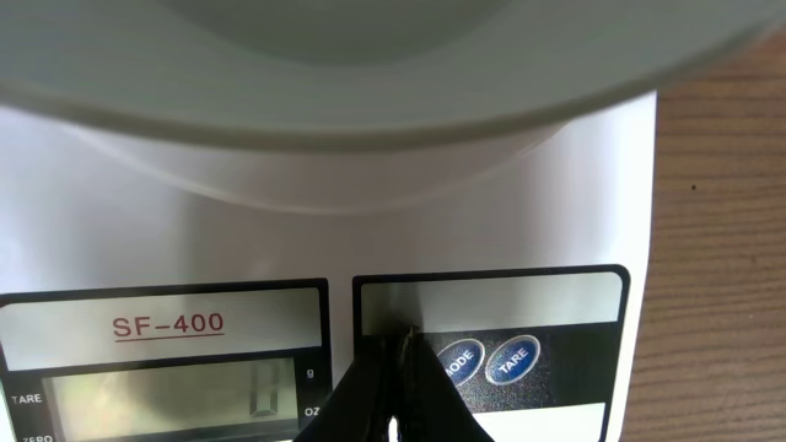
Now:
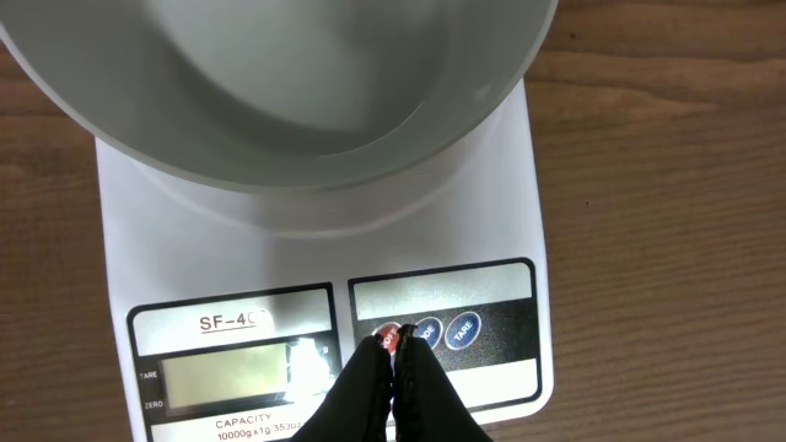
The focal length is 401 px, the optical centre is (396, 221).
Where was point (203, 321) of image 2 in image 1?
[118, 323]
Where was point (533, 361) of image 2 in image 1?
[601, 405]
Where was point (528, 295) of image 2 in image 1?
[613, 318]
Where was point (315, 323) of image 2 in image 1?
[297, 336]
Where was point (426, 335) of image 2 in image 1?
[460, 363]
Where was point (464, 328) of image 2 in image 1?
[516, 357]
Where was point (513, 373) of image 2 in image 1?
[572, 419]
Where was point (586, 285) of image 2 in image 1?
[671, 299]
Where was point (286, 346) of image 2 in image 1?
[252, 366]
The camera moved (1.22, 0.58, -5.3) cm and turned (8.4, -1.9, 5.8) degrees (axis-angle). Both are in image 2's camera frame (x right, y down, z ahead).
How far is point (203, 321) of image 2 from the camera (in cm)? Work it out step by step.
Same point in image 1: (118, 323)
Lens distortion: small
With the camera's turn undone = (118, 323) rotated by (-8.4, 1.9, -5.8) degrees = (138, 414)
Shift in y = 414 − 321 = 93 px
Pixels from centre = 414 − 221 = 193 px
Depth = (focal length × move down − pixels from centre × move ahead) ÷ shift = (401 × 0.58 − 193 × (-5.3)) ÷ 93 = (232.58 − (-1022.9)) ÷ 93 = 1255.48 ÷ 93 = 13.5 cm
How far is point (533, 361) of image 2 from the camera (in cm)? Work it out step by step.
Same point in image 1: (601, 405)
Lens distortion: small
With the camera's turn undone = (601, 405) rotated by (-8.4, 1.9, -5.8) degrees = (658, 461)
Shift in x = 658 − 533 = 125 px
Pixels from centre = 658 − 396 = 262 px
Depth = (focal length × move right − pixels from centre × move ahead) ÷ shift = (401 × 1.22 − 262 × (-5.3)) ÷ 125 = (489.22 − (-1388.6)) ÷ 125 = 1877.82 ÷ 125 = 15.0 cm
